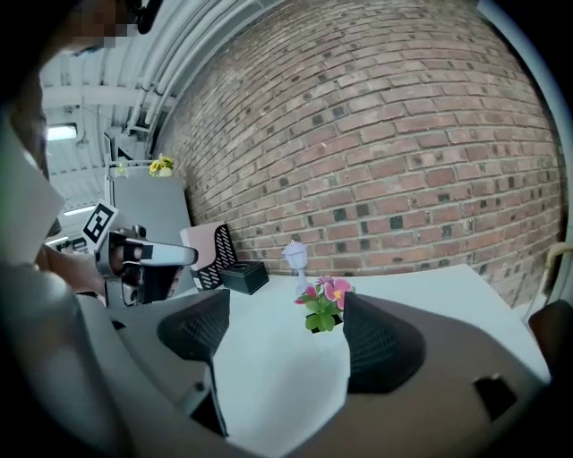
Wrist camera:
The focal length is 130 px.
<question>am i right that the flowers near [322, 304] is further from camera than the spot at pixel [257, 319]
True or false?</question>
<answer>False.</answer>
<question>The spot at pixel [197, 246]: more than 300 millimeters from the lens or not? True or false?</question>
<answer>True.</answer>
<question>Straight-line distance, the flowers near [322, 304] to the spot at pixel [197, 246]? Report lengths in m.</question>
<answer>It's about 0.621 meters.</answer>
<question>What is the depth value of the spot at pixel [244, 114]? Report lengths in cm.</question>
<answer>55.0 centimeters or so.</answer>
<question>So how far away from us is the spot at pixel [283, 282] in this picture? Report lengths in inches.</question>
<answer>Around 21.9 inches.</answer>
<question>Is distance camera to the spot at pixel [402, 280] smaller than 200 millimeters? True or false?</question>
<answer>False.</answer>
